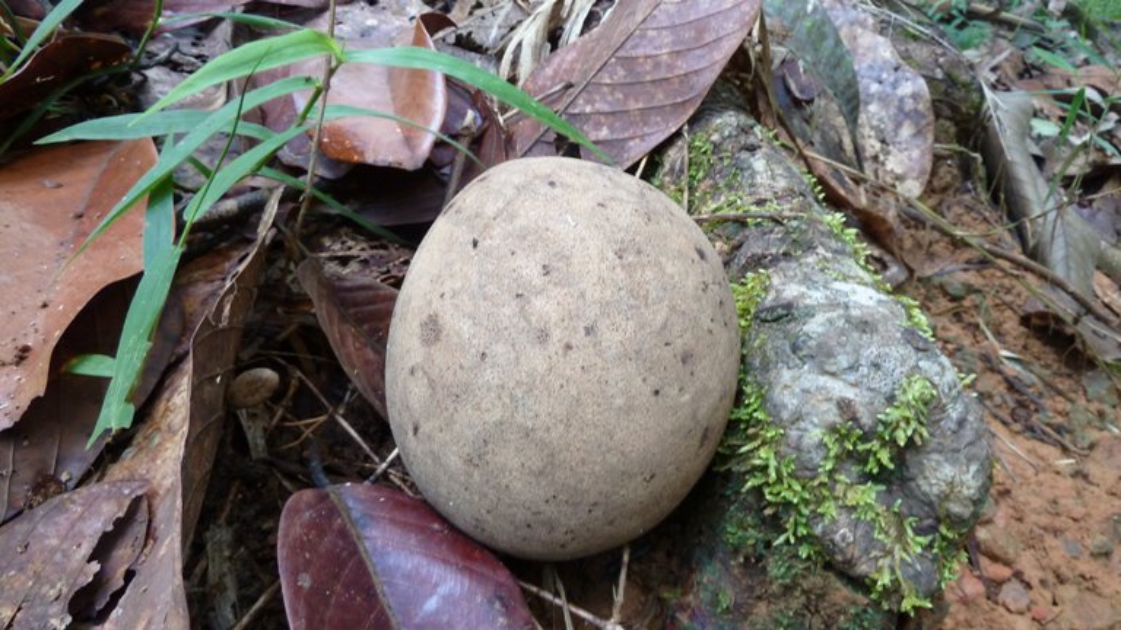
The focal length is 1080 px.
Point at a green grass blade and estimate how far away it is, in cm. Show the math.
Pixel: (142, 312)
Endpoints: (92, 444), (168, 178)
Apparent size = √((168 − 92)² + (444 − 178)²) = 277 px
Physical size ≈ 6.7 cm
Depth = focal length × physical size / apparent size = 1080 × 6.7 / 277 = 26.1 cm
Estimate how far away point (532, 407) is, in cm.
25.5
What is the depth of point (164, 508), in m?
0.259
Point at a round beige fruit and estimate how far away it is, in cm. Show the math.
Pixel: (561, 359)
Endpoints: (534, 557), (584, 164)
Apparent size = √((584 − 534)² + (557 − 164)²) = 396 px
Physical size ≈ 9.6 cm
Depth = focal length × physical size / apparent size = 1080 × 9.6 / 396 = 26.2 cm
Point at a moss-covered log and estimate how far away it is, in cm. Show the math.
Pixel: (821, 404)
Endpoints: (724, 98), (873, 623)
Apparent size = √((873 − 724)² + (623 − 98)²) = 546 px
Physical size ≈ 13.8 cm
Depth = focal length × physical size / apparent size = 1080 × 13.8 / 546 = 27.3 cm
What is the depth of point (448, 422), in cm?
26.2
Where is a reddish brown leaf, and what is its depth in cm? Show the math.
Pixel: (186, 432)
Endpoints: (139, 627), (229, 248)
Apparent size = √((229 − 139)² + (627 − 248)²) = 390 px
Physical size ≈ 9.8 cm
Depth = focal length × physical size / apparent size = 1080 × 9.8 / 390 = 27.1 cm
